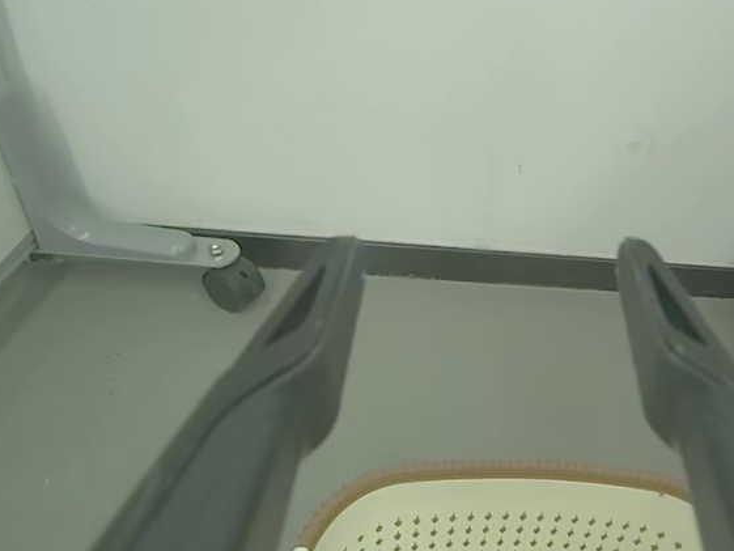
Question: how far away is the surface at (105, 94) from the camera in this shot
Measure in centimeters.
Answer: 69.5 centimeters

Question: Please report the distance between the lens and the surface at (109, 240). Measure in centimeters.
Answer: 73.3 centimeters

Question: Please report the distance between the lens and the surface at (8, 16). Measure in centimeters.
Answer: 65.4 centimeters

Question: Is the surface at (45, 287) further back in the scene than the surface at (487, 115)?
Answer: yes

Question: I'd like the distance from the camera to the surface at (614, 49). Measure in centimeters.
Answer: 58.4 centimeters

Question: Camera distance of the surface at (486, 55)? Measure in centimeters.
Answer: 60.8 centimeters

